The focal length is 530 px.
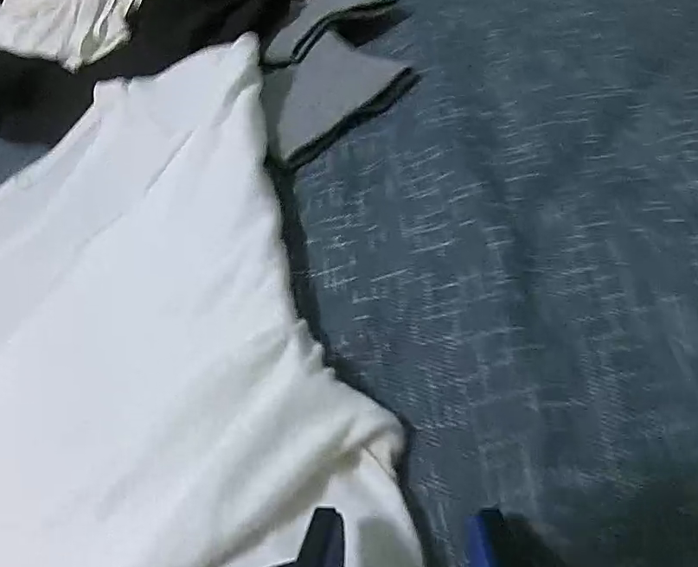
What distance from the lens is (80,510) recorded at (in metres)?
0.15

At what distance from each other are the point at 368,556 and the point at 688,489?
0.08 meters

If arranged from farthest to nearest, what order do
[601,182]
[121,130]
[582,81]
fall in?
[121,130]
[582,81]
[601,182]

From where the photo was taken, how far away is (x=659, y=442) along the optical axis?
0.367 feet

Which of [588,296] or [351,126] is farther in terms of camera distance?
[351,126]

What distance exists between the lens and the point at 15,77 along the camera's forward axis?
1.447 ft

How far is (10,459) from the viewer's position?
0.587ft

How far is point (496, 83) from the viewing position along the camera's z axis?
21.4cm

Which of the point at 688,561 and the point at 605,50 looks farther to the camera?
the point at 605,50

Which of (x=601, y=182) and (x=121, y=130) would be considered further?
(x=121, y=130)

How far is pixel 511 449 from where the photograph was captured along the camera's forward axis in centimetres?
12.4

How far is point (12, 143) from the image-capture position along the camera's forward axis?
0.44 meters

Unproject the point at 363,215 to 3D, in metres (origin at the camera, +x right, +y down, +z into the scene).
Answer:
(0.005, -0.025, 0.193)

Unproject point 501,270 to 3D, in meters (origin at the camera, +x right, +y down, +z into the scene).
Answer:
(0.045, -0.005, 0.156)

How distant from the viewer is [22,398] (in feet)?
0.64

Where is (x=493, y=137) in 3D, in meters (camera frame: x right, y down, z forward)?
(0.053, -0.057, 0.193)

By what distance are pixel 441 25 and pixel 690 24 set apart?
0.428 ft

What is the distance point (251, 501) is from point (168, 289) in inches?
3.45

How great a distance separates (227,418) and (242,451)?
1.2 cm

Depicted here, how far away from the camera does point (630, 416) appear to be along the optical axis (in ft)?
0.39

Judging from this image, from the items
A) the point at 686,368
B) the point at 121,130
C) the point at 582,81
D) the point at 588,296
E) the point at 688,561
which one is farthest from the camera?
the point at 121,130

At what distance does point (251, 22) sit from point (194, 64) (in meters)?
0.05

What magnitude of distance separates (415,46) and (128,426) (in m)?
0.22
